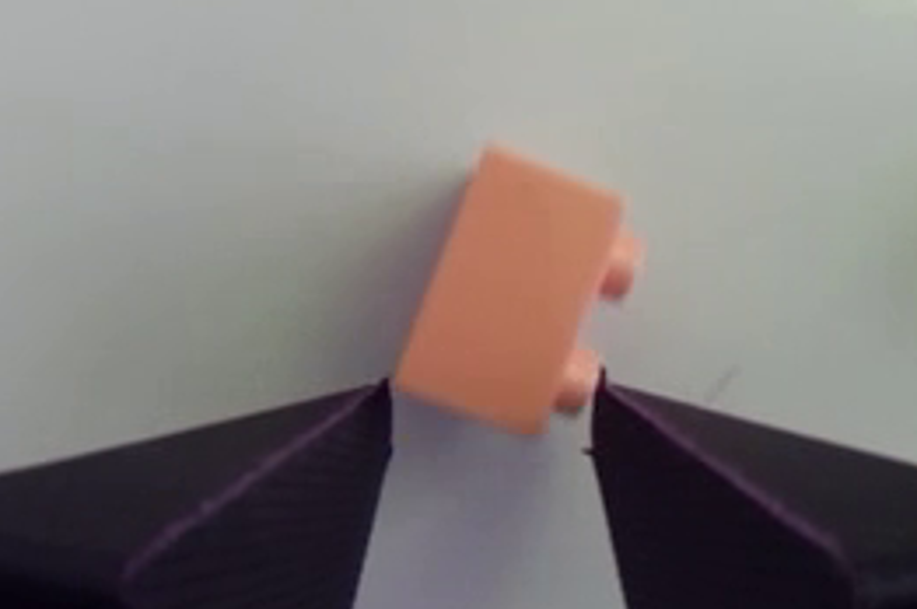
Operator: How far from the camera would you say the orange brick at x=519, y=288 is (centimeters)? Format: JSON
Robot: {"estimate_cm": 9.4}
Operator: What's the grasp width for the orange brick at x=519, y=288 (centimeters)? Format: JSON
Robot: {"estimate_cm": 1.9}
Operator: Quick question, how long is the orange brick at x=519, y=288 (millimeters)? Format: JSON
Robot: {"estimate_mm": 31}
